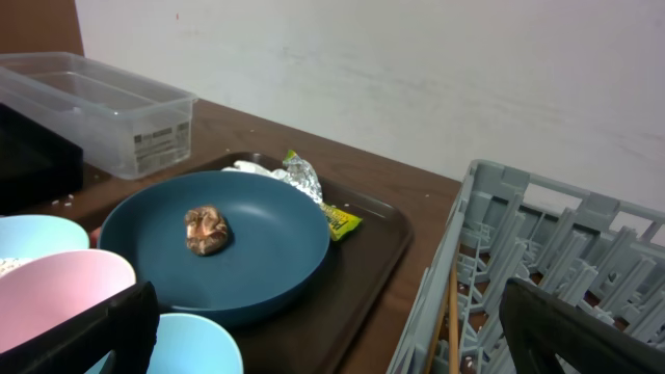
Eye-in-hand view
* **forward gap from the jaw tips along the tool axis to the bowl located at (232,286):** 17.2 cm
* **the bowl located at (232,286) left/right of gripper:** left
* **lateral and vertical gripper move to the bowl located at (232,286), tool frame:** 9.1 cm to the left, then 14.3 cm down
